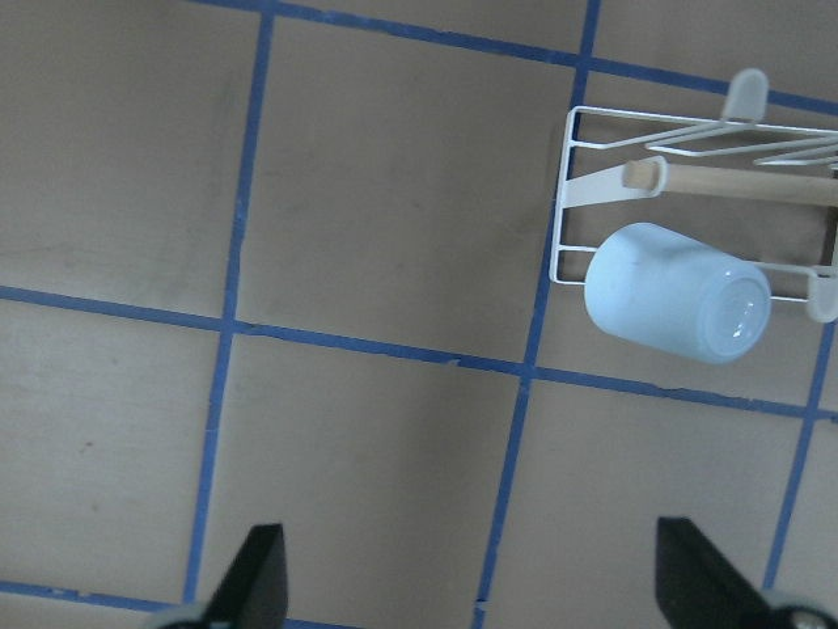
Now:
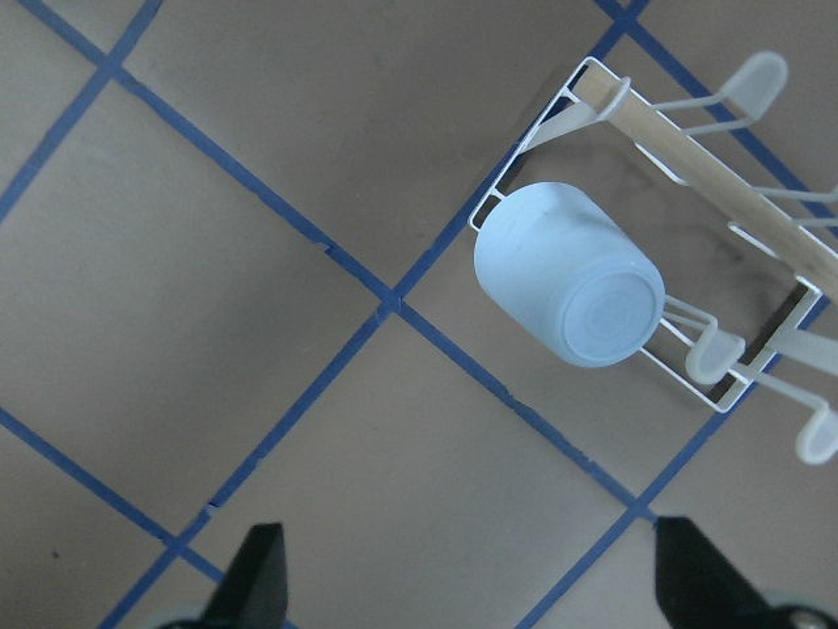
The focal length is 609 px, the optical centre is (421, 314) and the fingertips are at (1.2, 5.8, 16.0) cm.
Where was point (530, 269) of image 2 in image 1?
[654, 312]
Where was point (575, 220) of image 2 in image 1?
[664, 258]
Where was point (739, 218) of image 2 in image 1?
[791, 199]
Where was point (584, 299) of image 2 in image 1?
[711, 315]
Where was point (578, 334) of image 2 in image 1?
[718, 341]
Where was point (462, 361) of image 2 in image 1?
[607, 384]
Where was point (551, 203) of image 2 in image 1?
[633, 251]
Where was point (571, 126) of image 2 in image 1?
[619, 195]
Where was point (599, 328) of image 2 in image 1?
[730, 328]
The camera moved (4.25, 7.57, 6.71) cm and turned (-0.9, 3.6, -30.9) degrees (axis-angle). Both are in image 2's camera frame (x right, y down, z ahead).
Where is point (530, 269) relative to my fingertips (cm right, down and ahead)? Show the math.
In image 1: (654, 312)
Lens distortion: small
Without the rotation = (654, 312) rotated by (0.9, -3.6, 30.9) degrees = (584, 410)
Parallax in y = 410 - 269 = 141 px
Pixels from centre = 410 - 314 = 96 px
Depth = (focal length * move down - pixels from centre * move ahead) / parallax = (609 * 7.57 - 96 * 6.71) / 141 = (4610.13 - 644.16) / 141 = 3965.97 / 141 = 28.1 cm
Right of the camera = (x - centre x) * depth / focal length = (530 - 421) * 28.1 / 609 = 5.0 cm
Down from the camera = (y - centre y) * depth / focal length = (269 - 314) * 28.1 / 609 = -2.1 cm
Offset = (right, down, depth) - fingertips = (5.0, -2.1, 28.1) - (1.2, 5.8, 16.0) = (3.8, -7.9, 12.1) cm
Is that point where the fingertips would close? no
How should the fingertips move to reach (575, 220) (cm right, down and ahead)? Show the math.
In image 1: (664, 258)
Lens distortion: small
Without the rotation = (664, 258) rotated by (0.9, -3.6, 30.9) degrees = (619, 370)
Parallax in y = 370 - 220 = 150 px
Pixels from centre = 370 - 314 = 56 px
Depth = (focal length * move down - pixels from centre * move ahead) / parallax = (609 * 7.57 - 56 * 6.71) / 150 = (4610.13 - 375.76) / 150 = 4234.37 / 150 = 28.2 cm
Right of the camera = (x - centre x) * depth / focal length = (575 - 421) * 28.2 / 609 = 7.1 cm
Down from the camera = (y - centre y) * depth / focal length = (220 - 314) * 28.2 / 609 = -4.4 cm
Offset = (right, down, depth) - fingertips = (7.1, -4.4, 28.2) - (1.2, 5.8, 16.0) = (5.9, -10.2, 12.2) cm
Is that point where the fingertips would close? no
